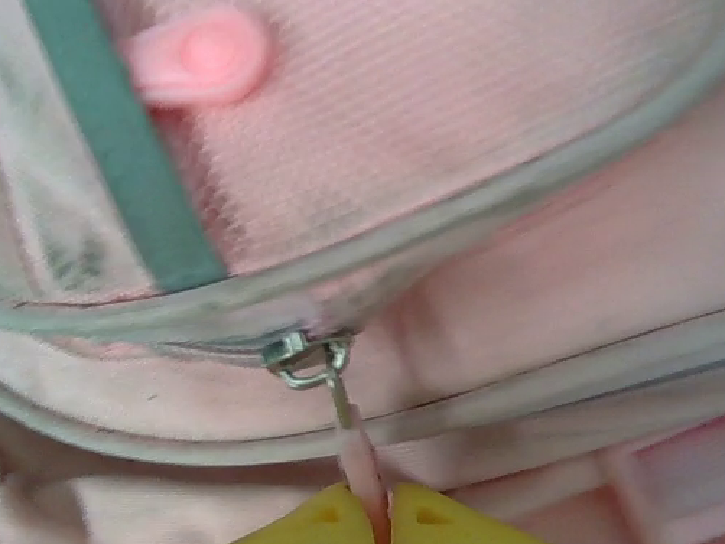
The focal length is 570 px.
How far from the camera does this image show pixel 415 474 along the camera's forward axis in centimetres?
10.2

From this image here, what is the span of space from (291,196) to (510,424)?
5.5 centimetres

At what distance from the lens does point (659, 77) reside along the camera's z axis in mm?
81

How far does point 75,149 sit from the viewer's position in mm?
93

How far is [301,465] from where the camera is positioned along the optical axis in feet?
0.36

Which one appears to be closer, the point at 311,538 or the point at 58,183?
the point at 311,538

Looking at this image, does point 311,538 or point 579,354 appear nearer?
point 311,538

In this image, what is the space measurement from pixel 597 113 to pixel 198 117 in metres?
0.06

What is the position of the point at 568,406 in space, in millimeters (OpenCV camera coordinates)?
(36, 23, 96)

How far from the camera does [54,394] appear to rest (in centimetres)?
10.8

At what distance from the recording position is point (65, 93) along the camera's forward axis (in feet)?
0.30

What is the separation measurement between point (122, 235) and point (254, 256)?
22mm

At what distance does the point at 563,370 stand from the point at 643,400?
15mm

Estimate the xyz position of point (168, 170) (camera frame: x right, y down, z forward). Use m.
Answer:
(-0.031, -0.016, 0.092)

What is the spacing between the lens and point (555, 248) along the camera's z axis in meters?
0.09

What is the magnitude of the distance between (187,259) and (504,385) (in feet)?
0.18

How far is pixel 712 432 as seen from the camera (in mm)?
96

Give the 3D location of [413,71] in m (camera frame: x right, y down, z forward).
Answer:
(0.008, -0.030, 0.087)

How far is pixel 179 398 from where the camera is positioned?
0.340 feet

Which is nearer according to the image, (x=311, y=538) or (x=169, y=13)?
(x=311, y=538)

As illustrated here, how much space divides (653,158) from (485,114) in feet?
0.10
